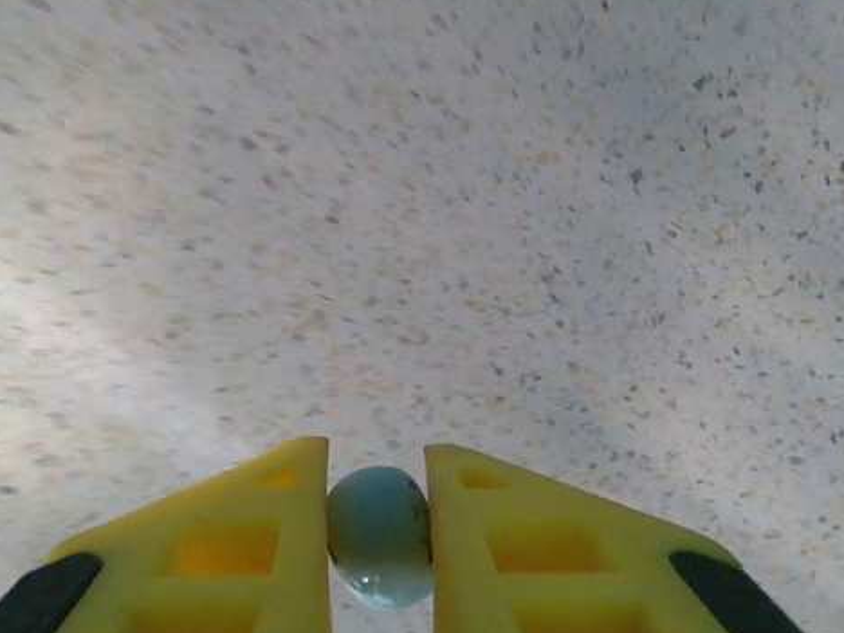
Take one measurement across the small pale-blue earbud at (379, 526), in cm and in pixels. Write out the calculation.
Real span ≈ 1.7 cm
Opposite edges: (377, 467), (382, 606)
Span in the image = √((382 - 377)² + (606 - 467)²) = 139 px
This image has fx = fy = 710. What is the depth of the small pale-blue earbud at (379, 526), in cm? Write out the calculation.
Depth = focal length × real span / span in the image = 710 × 1.7 / 139 = 8.7 cm
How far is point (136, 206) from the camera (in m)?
0.205
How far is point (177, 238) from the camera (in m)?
0.205
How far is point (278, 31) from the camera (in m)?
0.198
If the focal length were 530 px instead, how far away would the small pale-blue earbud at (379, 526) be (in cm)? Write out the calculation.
Depth = focal length × real span / span in the image = 530 × 1.7 / 139 = 6.5 cm
